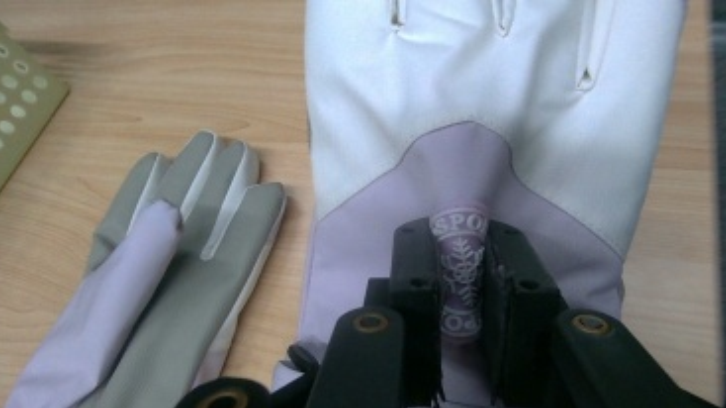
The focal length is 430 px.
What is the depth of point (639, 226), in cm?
22.1
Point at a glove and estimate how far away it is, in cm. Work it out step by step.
Pixel: (135, 345)
Opposite edges: (80, 287), (222, 362)
Size in the image = √((222 - 80)² + (362 - 287)²) = 161 px
Real size ≈ 8.4 cm
Distance from the camera = focal length · real size / size in the image = 430 · 8.4 / 161 = 22.4 cm
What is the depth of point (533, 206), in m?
0.112
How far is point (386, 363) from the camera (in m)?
0.061
